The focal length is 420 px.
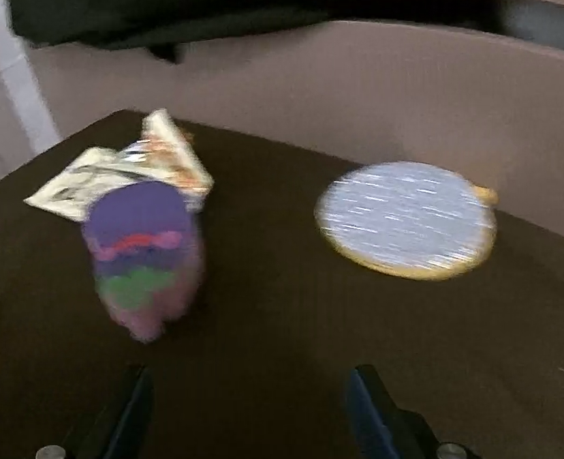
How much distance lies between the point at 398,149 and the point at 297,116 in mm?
94

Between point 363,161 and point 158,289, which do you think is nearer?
point 158,289

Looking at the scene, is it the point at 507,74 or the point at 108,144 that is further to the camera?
the point at 108,144

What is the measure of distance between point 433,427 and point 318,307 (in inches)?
3.44

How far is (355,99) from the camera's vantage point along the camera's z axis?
29.7 centimetres

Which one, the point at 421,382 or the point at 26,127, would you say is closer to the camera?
the point at 421,382

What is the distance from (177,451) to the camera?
161mm

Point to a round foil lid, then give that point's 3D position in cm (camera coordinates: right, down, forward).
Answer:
[409,218], at (7.6, -0.7, 24.5)

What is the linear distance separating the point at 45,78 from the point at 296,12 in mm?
597

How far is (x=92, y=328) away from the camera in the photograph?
223mm

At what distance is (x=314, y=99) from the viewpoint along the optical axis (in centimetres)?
32.2

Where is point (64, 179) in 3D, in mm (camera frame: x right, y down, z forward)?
(-202, -50, 355)

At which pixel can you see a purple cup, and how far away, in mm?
[143, 259], 211 mm

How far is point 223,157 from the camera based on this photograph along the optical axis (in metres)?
0.364

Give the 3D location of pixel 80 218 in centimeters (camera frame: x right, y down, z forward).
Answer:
(-15.9, -1.1, 30.7)

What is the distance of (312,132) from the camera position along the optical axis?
0.344 m

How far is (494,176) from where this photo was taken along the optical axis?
25.4 centimetres

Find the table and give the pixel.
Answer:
(456,348)

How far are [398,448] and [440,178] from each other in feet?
0.738

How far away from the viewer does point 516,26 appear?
205mm
